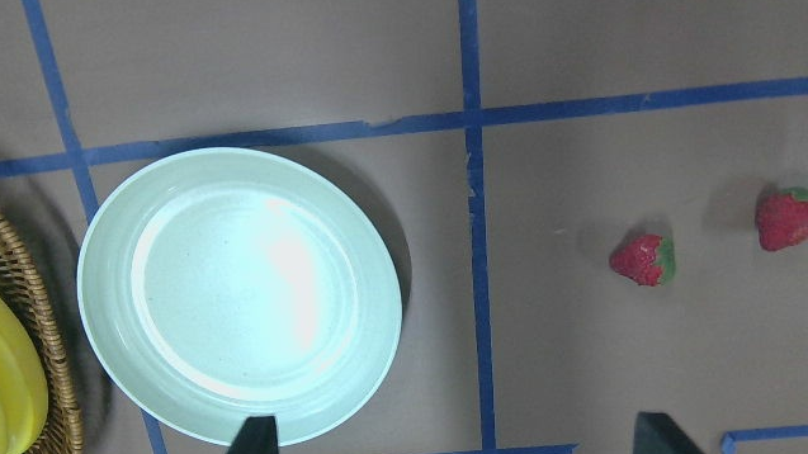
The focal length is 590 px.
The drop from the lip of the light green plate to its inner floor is 0.8 inches.
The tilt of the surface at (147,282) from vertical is 82 degrees.
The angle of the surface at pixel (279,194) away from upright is 70 degrees.
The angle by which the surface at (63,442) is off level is 44 degrees.
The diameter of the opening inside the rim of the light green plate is 7.3 inches.
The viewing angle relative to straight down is 16 degrees.
